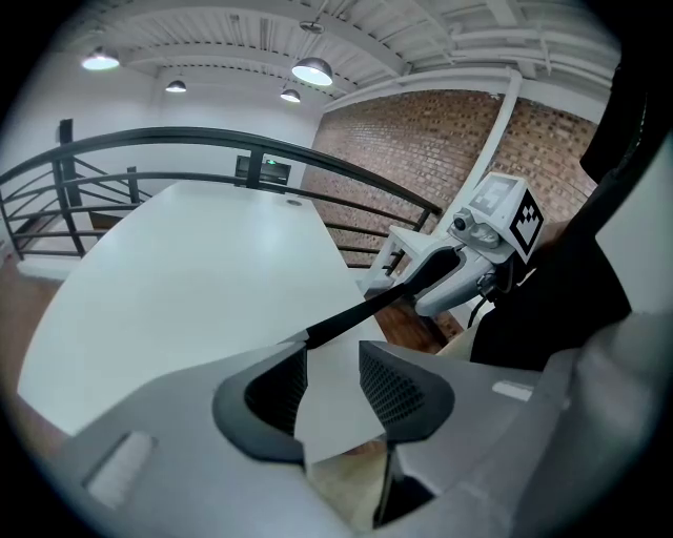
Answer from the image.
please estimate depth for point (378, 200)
~2.148 m.

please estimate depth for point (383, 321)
~1.408 m.

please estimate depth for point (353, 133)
~2.649 m.

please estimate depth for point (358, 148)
~2.544 m.

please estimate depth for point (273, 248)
~0.346 m.

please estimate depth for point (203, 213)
~0.352 m.

